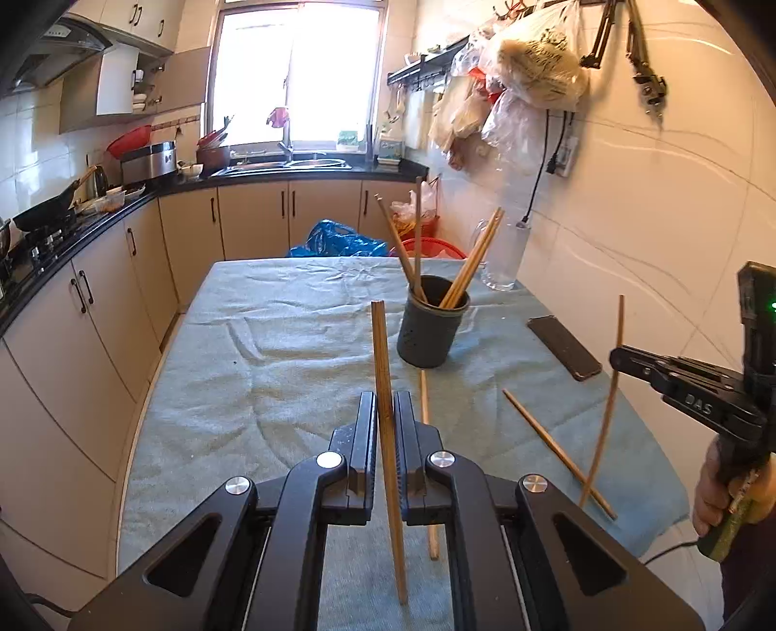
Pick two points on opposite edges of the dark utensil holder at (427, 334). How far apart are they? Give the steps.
Physical span ≈ 12.7 cm
Edges: (411, 364), (447, 279)
Span in the image = √((447 - 411)² + (364 - 279)²) = 92 px
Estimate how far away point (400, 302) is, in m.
0.53
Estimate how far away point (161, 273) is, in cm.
125.4
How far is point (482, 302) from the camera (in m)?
0.57
